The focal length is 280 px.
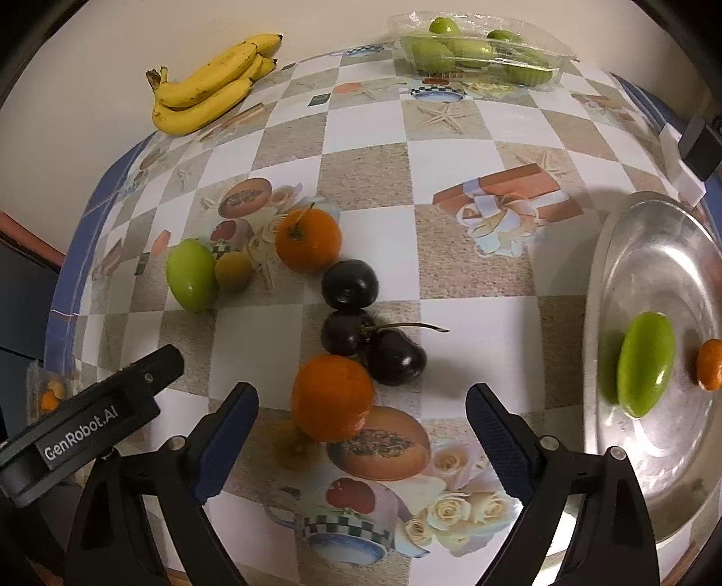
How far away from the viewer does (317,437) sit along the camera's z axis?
112 millimetres

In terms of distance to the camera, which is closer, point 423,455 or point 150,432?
point 423,455

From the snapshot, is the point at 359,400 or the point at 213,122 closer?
the point at 359,400

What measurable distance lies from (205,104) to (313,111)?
17.9 centimetres

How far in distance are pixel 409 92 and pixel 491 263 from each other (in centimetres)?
18.5

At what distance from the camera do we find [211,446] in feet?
0.222

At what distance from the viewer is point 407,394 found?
0.431ft

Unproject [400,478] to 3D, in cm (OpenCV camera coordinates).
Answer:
(2.1, 8.5, 11.9)

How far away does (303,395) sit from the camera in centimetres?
11.1

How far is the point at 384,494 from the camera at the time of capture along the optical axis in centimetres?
11.8

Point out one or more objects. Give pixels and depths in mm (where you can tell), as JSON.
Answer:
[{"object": "orange", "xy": [331, 397], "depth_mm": 107}, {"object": "metal plate", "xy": [654, 252]}]

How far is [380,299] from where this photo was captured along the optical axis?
5.83 inches

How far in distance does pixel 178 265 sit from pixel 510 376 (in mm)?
203

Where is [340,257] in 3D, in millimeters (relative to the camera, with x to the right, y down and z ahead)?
(-11, -31, 160)

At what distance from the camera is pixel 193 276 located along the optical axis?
14.9cm

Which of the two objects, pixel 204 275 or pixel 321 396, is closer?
pixel 321 396

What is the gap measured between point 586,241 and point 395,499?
18.7cm

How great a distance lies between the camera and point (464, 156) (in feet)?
0.530
